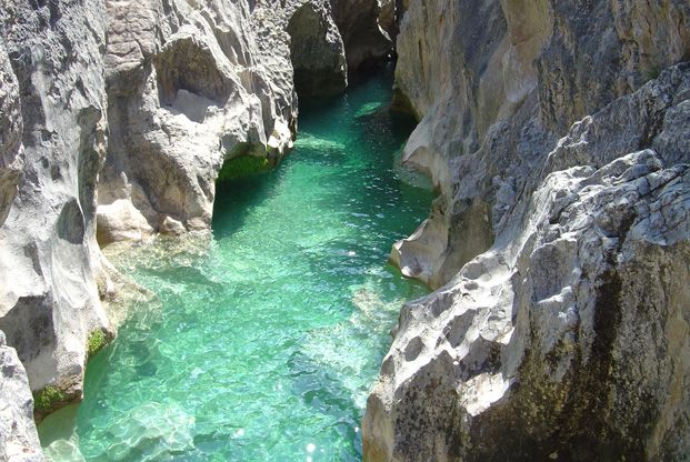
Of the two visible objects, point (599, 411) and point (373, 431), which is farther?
point (373, 431)

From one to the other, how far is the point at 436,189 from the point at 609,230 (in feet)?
37.8

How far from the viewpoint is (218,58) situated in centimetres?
1758

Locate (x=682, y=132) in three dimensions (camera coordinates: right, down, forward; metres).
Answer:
(2.95, -0.86, 7.18)

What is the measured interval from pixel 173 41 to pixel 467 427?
37.4 ft

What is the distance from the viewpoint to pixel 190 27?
17062 millimetres

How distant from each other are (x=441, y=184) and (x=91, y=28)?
8.29 meters

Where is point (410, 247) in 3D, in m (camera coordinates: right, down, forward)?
(1.14, 0.28, 14.27)

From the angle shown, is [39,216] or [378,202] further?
[378,202]

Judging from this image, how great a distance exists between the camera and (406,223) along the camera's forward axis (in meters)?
16.7

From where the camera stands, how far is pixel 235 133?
17656 millimetres

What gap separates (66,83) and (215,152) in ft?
19.0

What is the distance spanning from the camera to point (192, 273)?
45.8 ft

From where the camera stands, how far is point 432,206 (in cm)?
1436

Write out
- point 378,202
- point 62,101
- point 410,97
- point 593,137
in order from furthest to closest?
point 410,97
point 378,202
point 62,101
point 593,137

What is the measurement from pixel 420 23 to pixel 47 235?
46.2ft

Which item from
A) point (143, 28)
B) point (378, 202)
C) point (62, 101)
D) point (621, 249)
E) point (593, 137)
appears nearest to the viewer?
point (621, 249)

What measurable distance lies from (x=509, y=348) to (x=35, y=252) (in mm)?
5670

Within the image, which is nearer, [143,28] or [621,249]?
[621,249]

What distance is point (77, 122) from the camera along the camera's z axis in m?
11.6

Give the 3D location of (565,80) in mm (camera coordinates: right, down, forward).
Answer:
(2776, -1900, 10367)

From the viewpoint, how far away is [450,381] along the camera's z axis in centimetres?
800

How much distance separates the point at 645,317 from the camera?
21.6ft
